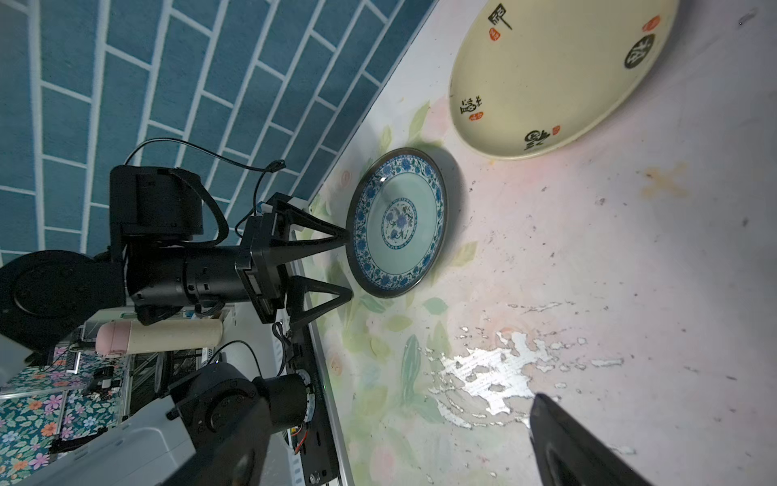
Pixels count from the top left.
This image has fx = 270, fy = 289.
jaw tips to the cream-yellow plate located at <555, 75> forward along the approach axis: 0.178 m
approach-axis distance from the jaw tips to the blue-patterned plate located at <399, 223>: 0.217 m
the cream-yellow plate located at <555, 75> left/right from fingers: Right: 0.123 m
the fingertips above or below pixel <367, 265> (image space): Below
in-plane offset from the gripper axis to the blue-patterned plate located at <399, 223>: Right: 0.008 m / down: 0.022 m
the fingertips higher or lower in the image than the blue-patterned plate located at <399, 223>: Lower
